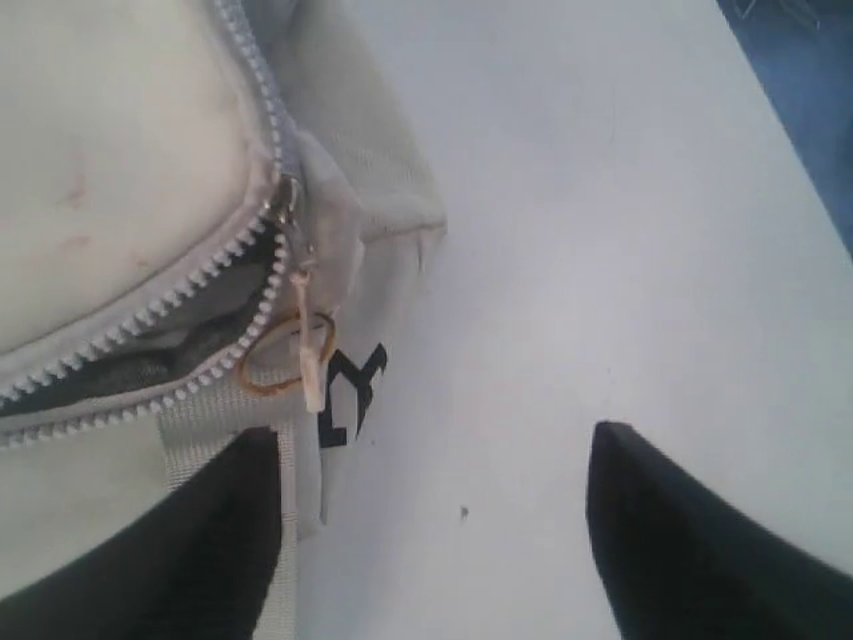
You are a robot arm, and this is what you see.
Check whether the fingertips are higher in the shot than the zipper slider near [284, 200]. no
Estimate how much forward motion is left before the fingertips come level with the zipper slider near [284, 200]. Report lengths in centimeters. 5.1 centimeters
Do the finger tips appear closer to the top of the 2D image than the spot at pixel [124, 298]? no
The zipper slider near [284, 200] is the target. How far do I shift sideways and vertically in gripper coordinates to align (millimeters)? left: 34 millimeters, up: 37 millimeters
